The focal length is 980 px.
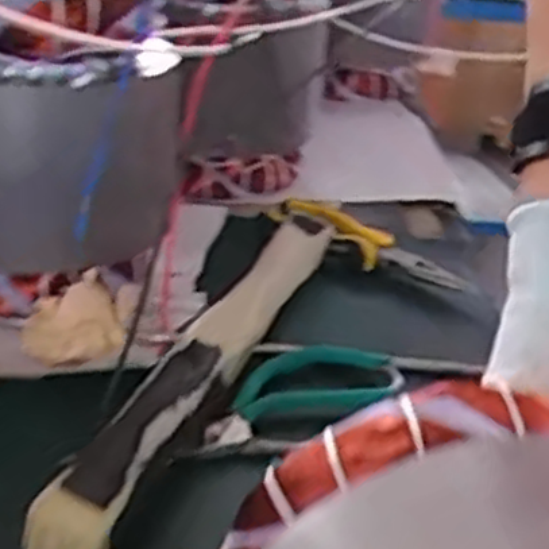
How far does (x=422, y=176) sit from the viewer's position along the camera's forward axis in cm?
101.3

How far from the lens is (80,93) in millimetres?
495

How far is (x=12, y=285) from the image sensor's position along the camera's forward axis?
1.782 feet

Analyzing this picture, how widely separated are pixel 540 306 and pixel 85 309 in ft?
0.838

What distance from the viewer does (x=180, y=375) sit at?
18.00 inches

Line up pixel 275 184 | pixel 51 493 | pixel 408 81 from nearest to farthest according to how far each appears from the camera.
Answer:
pixel 51 493
pixel 275 184
pixel 408 81

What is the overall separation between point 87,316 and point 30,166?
0.084m

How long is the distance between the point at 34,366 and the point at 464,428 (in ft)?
0.972

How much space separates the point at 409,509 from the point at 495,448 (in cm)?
2.6

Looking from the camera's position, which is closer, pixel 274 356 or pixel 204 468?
pixel 204 468

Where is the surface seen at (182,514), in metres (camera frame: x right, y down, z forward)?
(-0.042, 0.111, 0.447)

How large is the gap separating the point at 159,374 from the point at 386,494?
0.787 ft

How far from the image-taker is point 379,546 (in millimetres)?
217

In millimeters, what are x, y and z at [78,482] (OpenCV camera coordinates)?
(-77, 81, 380)

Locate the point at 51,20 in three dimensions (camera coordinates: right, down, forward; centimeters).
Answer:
(-10.4, -11.8, 46.1)

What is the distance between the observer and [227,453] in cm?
45.9

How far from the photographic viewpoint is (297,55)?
66.3 cm

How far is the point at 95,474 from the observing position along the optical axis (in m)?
0.386

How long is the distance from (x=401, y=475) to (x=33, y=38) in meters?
0.330

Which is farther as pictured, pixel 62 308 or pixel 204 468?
pixel 62 308

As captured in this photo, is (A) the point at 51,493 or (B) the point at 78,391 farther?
(B) the point at 78,391

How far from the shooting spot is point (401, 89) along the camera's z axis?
102.8 cm

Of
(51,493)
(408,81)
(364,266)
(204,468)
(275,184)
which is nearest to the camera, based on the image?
(51,493)
